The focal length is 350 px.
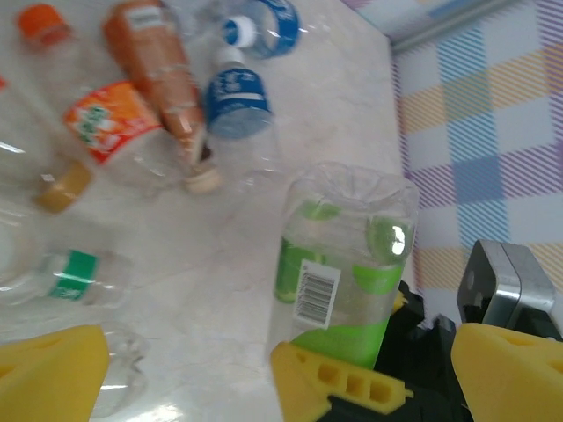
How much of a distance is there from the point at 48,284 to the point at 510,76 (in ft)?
2.613

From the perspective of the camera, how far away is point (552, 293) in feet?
0.455

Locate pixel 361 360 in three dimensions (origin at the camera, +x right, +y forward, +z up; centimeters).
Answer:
(4.0, 16.3, -7.0)

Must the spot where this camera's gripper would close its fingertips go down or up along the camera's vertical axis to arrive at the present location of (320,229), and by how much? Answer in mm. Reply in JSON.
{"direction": "up", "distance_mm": 28}

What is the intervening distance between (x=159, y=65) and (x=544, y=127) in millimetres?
673

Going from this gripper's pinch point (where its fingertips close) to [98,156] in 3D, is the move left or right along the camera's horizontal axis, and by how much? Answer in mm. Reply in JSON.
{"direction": "left", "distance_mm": 134}

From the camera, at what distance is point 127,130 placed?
24.9 centimetres

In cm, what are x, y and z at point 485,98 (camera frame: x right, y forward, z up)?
(41.7, 68.3, 22.8)

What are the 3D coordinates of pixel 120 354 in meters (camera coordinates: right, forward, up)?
(-0.128, 0.281, -0.117)

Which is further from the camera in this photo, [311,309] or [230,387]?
[230,387]

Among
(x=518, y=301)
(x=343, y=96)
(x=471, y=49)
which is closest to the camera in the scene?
(x=518, y=301)

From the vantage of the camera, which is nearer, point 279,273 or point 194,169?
point 279,273

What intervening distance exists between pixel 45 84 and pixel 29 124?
35mm

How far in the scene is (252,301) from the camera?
38.9 cm

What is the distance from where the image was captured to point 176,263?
0.327 m

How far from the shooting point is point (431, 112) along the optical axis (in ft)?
2.476

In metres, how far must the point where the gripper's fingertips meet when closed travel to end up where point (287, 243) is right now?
0.063

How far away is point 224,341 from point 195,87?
250 mm

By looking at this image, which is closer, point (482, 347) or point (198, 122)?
point (482, 347)

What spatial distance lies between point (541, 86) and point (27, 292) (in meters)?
0.810

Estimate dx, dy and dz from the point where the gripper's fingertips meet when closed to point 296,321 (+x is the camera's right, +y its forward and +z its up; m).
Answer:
(0.009, 0.071, -0.017)

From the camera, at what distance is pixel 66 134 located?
270 mm

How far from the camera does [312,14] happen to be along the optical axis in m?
0.543

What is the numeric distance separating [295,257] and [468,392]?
80 millimetres

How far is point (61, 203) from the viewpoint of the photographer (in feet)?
0.756

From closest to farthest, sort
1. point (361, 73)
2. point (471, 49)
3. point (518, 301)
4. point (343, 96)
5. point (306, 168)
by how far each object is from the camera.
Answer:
point (518, 301) < point (306, 168) < point (343, 96) < point (361, 73) < point (471, 49)

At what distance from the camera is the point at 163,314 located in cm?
31.1
